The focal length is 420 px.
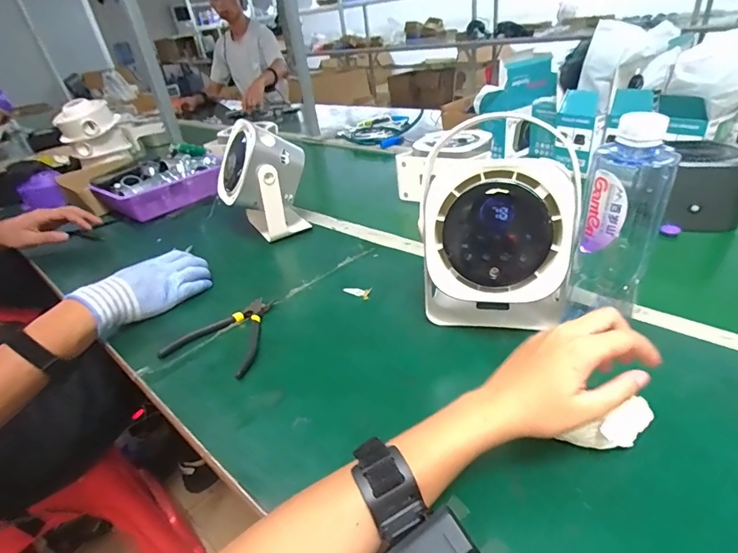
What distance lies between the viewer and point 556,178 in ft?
1.306

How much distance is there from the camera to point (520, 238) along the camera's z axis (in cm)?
41.1

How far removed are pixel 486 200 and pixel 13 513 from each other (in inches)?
34.84

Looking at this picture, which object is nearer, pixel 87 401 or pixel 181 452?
pixel 87 401

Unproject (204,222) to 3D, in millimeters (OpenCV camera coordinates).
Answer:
(-363, -119, 968)

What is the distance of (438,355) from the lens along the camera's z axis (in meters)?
0.474

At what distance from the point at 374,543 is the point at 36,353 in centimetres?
52.9

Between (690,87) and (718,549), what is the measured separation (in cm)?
71.2

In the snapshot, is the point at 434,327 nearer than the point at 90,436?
Yes

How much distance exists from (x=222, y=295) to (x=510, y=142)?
720 mm

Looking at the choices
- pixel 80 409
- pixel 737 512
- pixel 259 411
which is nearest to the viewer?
pixel 737 512

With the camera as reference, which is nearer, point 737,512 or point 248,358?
point 737,512

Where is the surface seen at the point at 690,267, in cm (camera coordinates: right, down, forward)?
(51.9, -1.3, 66.4)

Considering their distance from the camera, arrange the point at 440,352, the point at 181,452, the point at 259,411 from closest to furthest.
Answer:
the point at 259,411
the point at 440,352
the point at 181,452

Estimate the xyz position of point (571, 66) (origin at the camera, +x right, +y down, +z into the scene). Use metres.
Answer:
(0.405, -0.416, 0.851)

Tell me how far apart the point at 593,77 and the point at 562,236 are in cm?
58.6

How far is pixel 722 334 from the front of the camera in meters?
0.429

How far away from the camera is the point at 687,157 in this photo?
626 mm

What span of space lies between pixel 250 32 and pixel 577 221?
232.5 cm

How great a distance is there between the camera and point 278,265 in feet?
2.483

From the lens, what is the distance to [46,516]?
72.9 centimetres

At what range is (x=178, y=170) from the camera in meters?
0.990

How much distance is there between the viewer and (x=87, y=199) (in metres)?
0.967
